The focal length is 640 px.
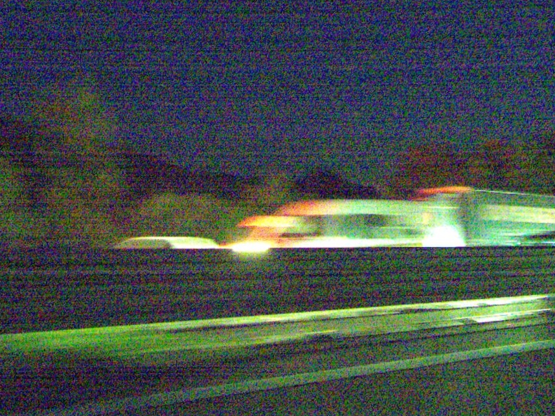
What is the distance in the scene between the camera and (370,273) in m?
8.79

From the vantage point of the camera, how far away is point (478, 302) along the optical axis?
1250 centimetres

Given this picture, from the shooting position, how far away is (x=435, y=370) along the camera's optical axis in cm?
662

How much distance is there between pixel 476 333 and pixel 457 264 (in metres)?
1.20

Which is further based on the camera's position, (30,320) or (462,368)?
(462,368)

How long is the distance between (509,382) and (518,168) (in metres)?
48.4

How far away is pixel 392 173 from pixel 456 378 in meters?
44.0

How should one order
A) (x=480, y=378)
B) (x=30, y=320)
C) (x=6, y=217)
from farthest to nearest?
(x=6, y=217), (x=480, y=378), (x=30, y=320)

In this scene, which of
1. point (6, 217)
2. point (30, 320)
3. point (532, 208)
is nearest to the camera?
point (30, 320)

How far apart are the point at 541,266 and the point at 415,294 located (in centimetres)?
317

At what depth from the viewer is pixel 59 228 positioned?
104 ft

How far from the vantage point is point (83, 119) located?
112ft

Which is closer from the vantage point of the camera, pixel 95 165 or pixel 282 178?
pixel 95 165

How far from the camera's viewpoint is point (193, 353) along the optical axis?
6682mm

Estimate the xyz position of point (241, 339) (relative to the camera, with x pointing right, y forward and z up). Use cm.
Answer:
(-44, 758, -152)

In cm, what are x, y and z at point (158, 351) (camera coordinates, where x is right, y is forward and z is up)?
(-126, 658, -146)

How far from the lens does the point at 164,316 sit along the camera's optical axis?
6.88m

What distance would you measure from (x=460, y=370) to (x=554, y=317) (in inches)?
184

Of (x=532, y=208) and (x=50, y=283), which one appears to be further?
(x=532, y=208)

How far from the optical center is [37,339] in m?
6.51

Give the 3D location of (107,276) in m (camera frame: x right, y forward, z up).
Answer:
(-1.80, 6.58, -0.69)

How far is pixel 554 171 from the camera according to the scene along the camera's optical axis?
55.5 meters

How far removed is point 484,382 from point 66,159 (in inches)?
1290
